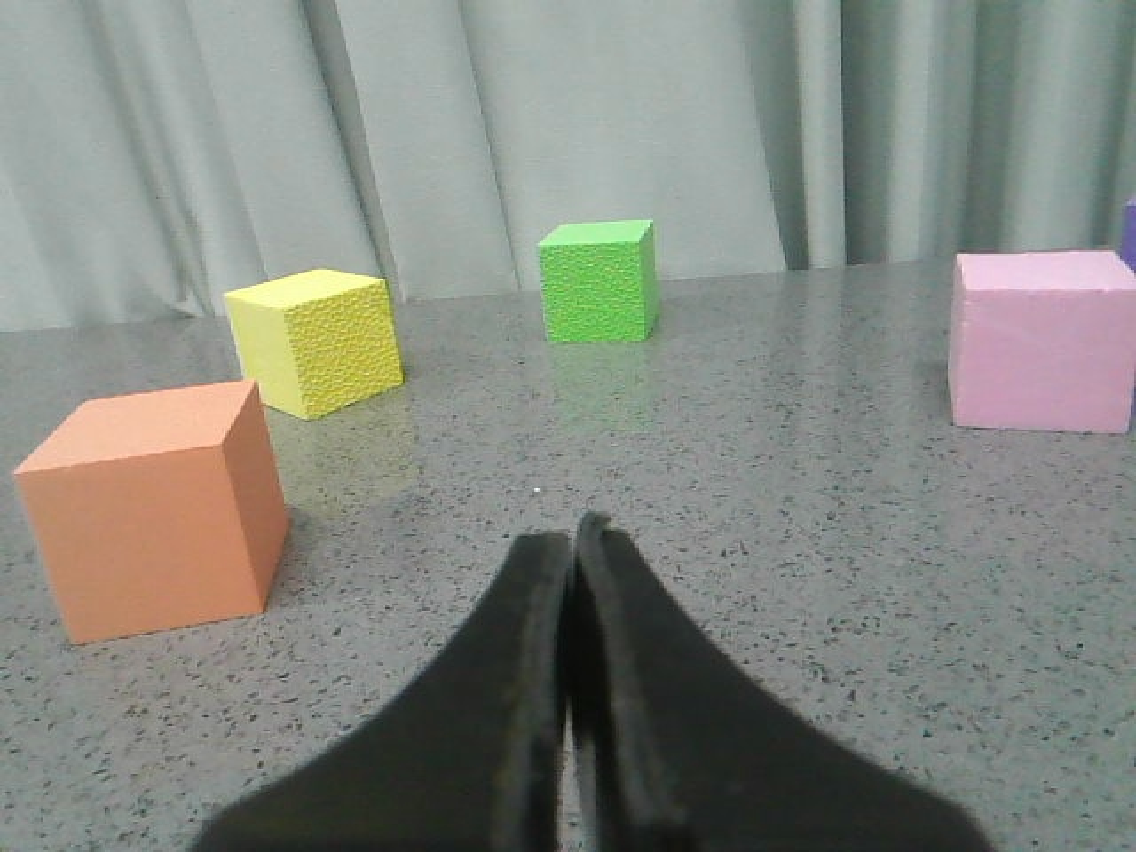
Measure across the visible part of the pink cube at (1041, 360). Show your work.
Real span ≈ 7.7 cm
Endpoints: (1041, 252), (1041, 428)
Span in pixels = 428 - 252 = 176 px
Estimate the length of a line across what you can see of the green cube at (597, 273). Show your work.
Real span ≈ 7.3 cm
Endpoints: (594, 222), (602, 339)
Span in pixels = sqrt((602 - 594)^2 + (339 - 222)^2) = 117 px
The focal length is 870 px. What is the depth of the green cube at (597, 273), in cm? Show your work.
Depth = focal length * real span / span in pixels = 870 * 7.3 / 117 = 54.3 cm
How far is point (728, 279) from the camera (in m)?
0.625
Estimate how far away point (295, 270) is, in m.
0.645
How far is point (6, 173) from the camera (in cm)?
62.0
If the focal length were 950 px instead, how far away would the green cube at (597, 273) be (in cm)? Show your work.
Depth = focal length * real span / span in pixels = 950 * 7.3 / 117 = 59.3 cm
